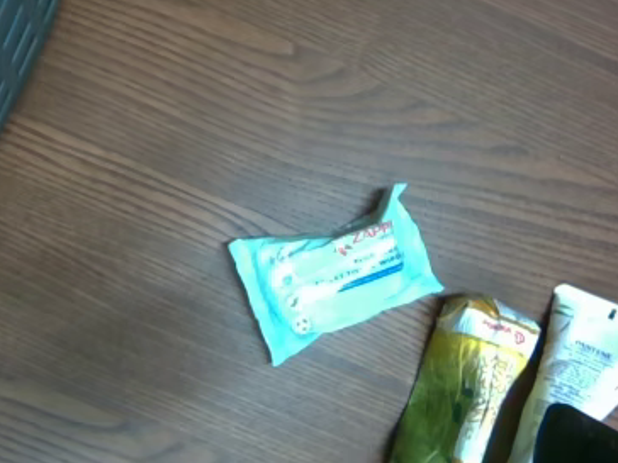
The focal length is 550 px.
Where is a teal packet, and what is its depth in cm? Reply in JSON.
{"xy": [323, 282], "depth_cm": 34.9}
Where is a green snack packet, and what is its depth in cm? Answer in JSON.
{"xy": [484, 338], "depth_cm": 34.4}
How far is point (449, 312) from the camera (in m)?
0.368
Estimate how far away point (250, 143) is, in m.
0.381
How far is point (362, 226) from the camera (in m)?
0.359
